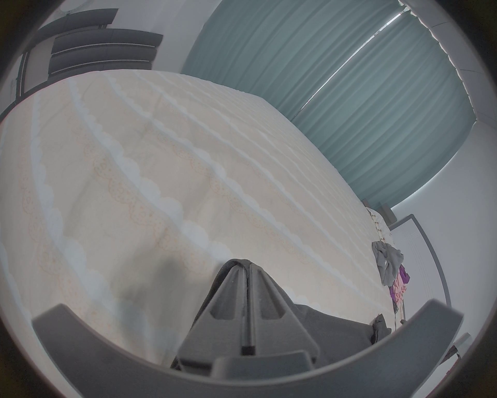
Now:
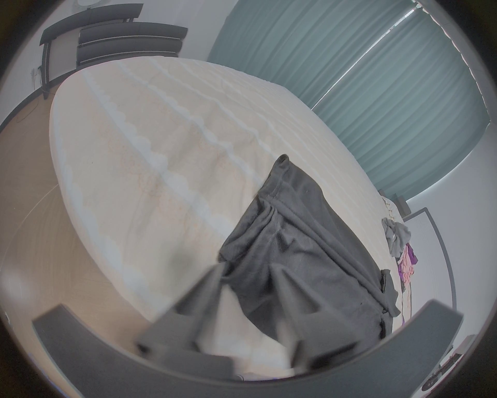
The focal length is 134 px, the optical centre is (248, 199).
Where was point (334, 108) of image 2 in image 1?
[316, 117]
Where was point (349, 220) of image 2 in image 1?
[342, 292]
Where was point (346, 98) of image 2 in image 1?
[328, 106]
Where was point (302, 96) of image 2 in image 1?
[282, 105]
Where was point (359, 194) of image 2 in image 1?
[352, 227]
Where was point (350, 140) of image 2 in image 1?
[333, 150]
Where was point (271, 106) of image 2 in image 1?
[236, 125]
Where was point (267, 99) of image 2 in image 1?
[232, 115]
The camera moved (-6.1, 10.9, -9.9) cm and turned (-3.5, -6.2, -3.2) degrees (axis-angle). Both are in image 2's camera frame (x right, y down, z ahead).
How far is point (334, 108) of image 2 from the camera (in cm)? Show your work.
Match in image 1: (316, 117)
Lens distortion: too large to triangulate
Estimated depth ≈ 113.6 cm
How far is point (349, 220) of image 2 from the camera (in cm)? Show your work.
Match in image 1: (342, 292)
Lens distortion: too large to triangulate
Estimated depth ≈ 26.2 cm
